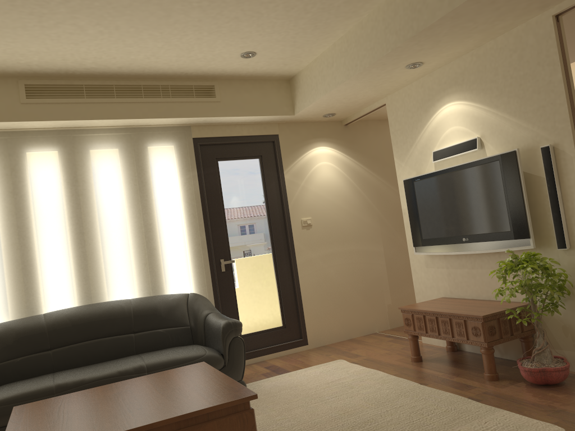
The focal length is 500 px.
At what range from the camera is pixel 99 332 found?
4.31 meters

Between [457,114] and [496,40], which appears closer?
[496,40]

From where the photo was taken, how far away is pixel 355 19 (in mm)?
4175

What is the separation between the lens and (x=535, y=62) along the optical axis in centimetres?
366

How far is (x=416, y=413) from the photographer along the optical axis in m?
3.27

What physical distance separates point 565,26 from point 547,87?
27.5 inches

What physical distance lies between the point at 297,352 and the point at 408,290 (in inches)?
66.4

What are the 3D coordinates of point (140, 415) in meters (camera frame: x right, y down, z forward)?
(-0.74, 1.00, 2.50)

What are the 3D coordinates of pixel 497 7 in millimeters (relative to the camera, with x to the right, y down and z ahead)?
(1413, -1402, 3356)

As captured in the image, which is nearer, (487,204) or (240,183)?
(487,204)

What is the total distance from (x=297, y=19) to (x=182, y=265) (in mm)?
2616

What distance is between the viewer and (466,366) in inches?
163

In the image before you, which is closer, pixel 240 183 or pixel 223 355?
pixel 223 355

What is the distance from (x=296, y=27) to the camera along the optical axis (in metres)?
4.18

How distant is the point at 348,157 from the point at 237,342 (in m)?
2.85

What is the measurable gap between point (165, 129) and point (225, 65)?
944 millimetres

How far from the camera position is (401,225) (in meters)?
6.31

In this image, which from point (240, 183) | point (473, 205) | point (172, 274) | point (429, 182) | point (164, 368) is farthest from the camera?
point (240, 183)

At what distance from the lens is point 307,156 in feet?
19.2

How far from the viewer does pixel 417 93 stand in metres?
4.82

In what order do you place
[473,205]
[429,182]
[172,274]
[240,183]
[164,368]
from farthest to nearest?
[240,183] > [172,274] > [429,182] > [473,205] > [164,368]

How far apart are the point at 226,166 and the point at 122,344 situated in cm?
216

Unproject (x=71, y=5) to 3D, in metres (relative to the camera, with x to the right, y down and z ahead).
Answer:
(-1.45, -1.40, 3.33)
